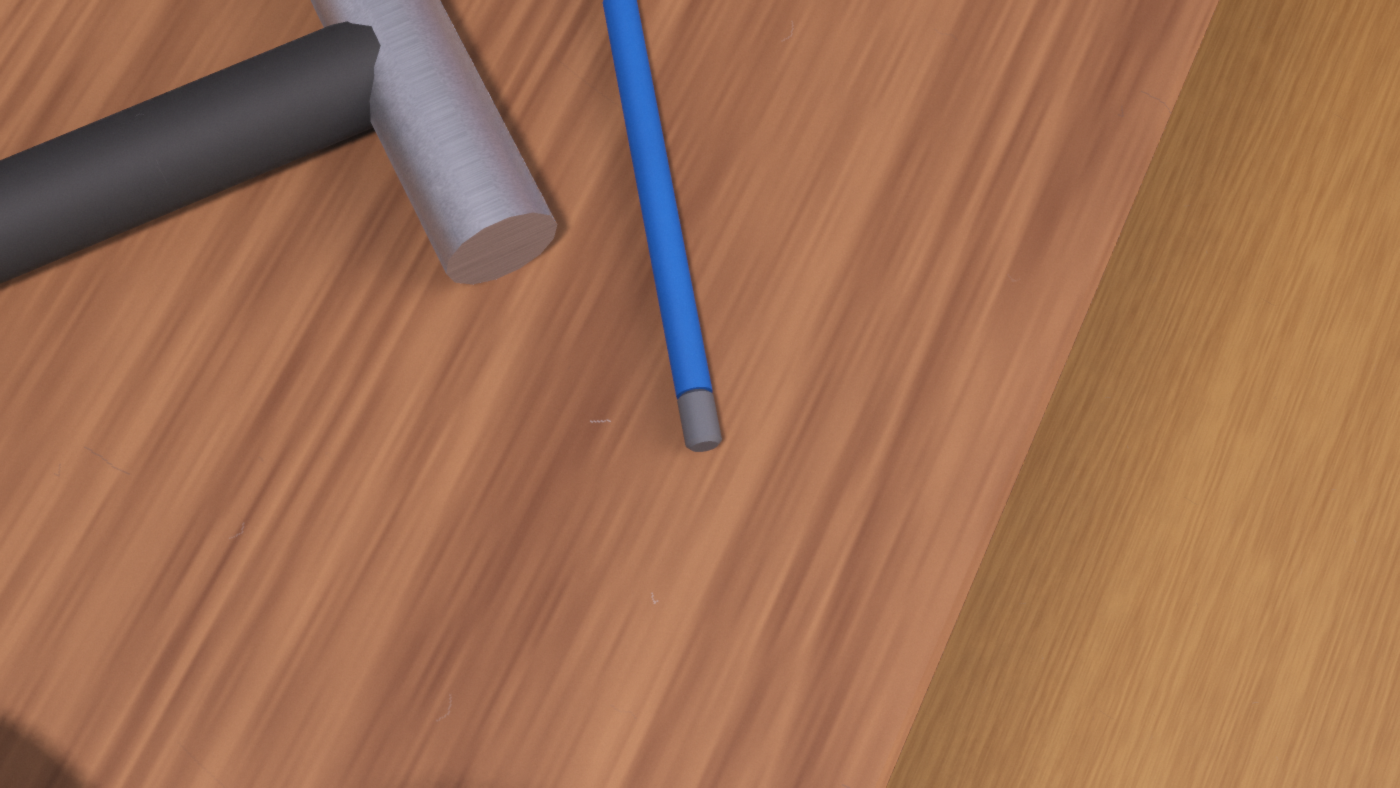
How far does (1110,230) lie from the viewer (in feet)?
1.655

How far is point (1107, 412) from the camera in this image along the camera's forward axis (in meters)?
1.463

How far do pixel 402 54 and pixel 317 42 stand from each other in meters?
0.020

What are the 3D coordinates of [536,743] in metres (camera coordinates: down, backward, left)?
(0.073, -0.459, 0.034)

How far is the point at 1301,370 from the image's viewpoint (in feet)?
4.840

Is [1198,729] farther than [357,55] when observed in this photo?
Yes

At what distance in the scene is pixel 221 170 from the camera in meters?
0.490

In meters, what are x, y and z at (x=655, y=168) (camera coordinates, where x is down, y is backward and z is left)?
(-0.051, -0.501, 0.010)

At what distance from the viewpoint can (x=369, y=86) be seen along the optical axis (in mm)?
493

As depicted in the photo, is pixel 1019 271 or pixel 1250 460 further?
pixel 1250 460

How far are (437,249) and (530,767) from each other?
0.115 m

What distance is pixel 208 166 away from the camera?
1.600 ft

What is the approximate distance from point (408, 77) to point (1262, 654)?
3.388 feet

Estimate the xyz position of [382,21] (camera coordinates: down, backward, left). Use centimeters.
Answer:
(-8.3, -49.4, 7.1)

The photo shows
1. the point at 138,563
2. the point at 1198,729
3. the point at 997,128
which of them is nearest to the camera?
the point at 138,563

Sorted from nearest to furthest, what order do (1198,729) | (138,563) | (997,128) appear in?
(138,563), (997,128), (1198,729)

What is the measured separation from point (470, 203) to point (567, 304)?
1.38 inches

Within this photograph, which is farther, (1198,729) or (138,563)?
(1198,729)

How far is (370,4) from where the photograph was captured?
49.5cm

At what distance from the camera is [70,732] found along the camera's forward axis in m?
0.459

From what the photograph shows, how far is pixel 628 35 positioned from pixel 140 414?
141 millimetres

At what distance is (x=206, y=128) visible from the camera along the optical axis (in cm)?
48.5

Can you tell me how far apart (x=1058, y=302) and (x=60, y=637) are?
0.230 meters
